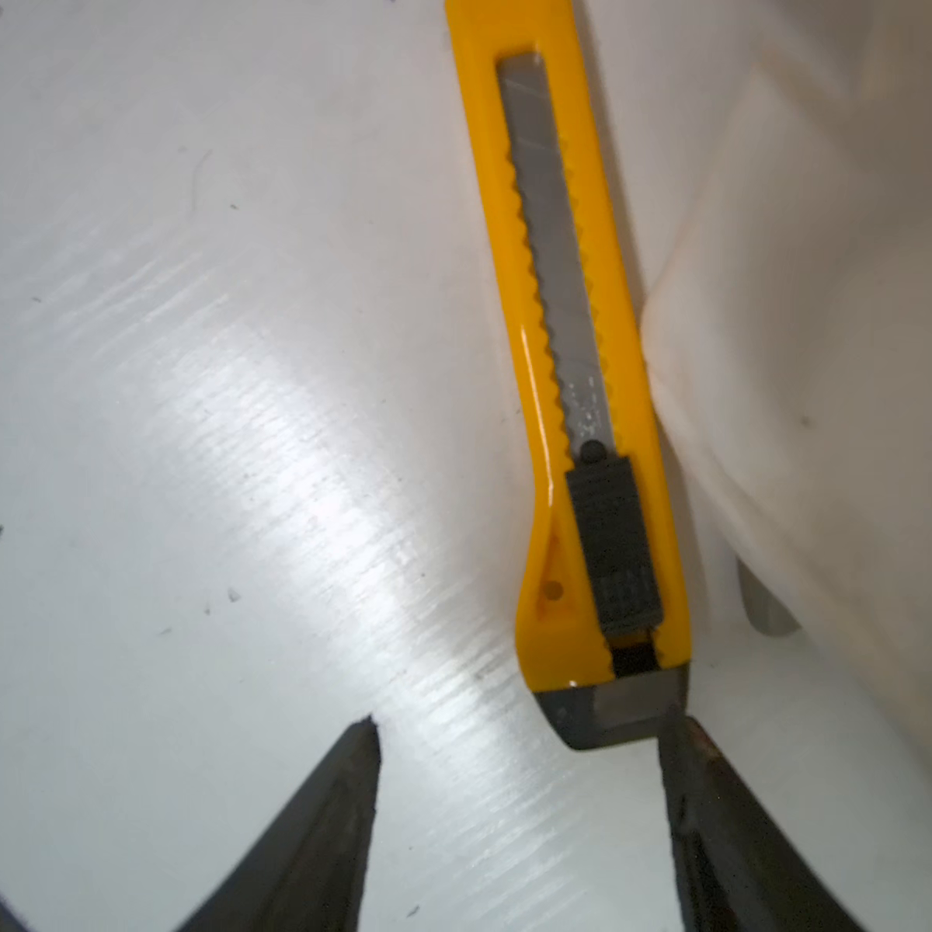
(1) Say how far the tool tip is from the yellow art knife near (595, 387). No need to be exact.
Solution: about 7 centimeters
